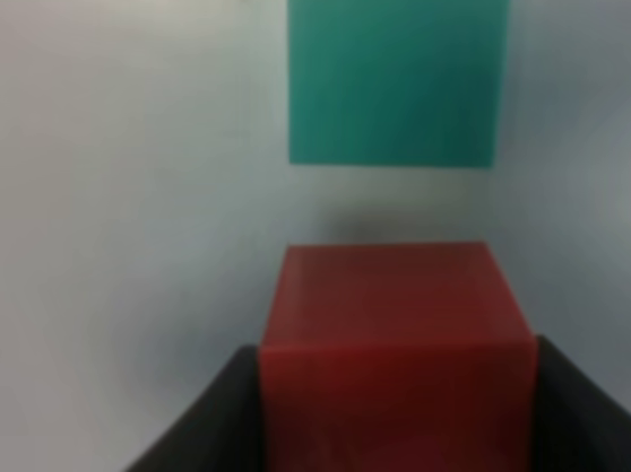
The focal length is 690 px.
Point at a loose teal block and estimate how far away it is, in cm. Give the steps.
Location: (394, 51)
Edges: (288, 51), (505, 57)
Size in pixels = sqrt((505 - 288)**2 + (57 - 51)**2) = 217 px
True size ~ 5.2 cm
Distance from the camera = focal length * true size / size in pixels = 690 * 5.2 / 217 = 16.5 cm
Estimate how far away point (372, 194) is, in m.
0.172
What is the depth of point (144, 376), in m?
0.179
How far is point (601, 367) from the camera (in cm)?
19.4
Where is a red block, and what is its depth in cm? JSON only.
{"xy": [396, 337], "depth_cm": 10.7}
